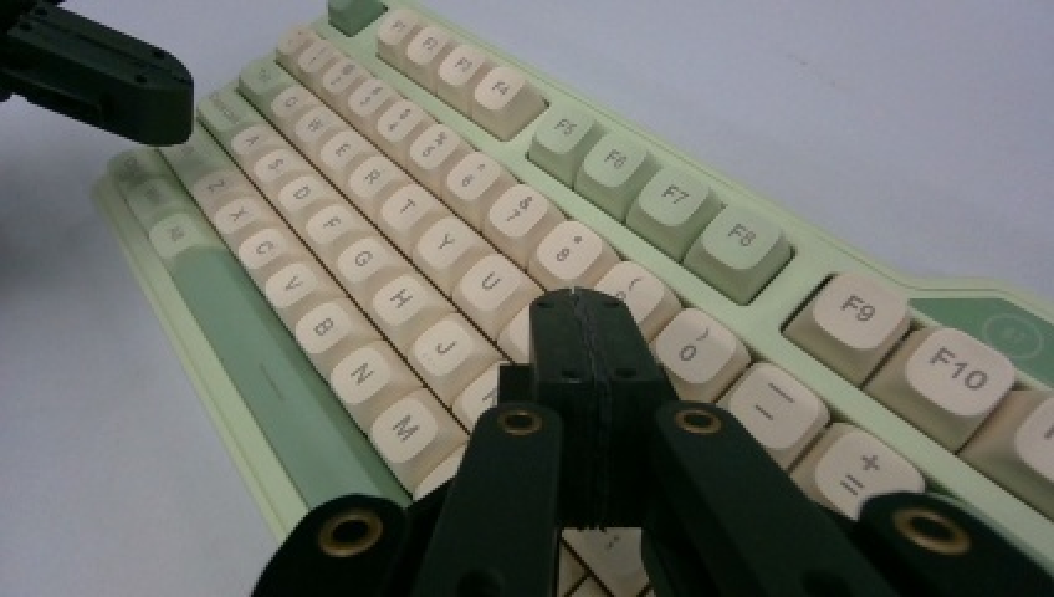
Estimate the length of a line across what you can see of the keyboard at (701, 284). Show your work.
Actual size ≈ 24.6 cm
Edges: (129, 259), (1038, 300)
Apparent size = sqrt((1038 - 129)^2 + (300 - 259)^2) = 910 px
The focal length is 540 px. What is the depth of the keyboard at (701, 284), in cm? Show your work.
Depth = focal length * actual size / apparent size = 540 * 24.6 / 910 = 14.6 cm
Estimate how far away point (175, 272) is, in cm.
16.3
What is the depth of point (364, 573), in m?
0.050
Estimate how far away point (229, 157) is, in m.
0.191
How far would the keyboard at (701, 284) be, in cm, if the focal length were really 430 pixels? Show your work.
Depth = focal length * actual size / apparent size = 430 * 24.6 / 910 = 11.6 cm
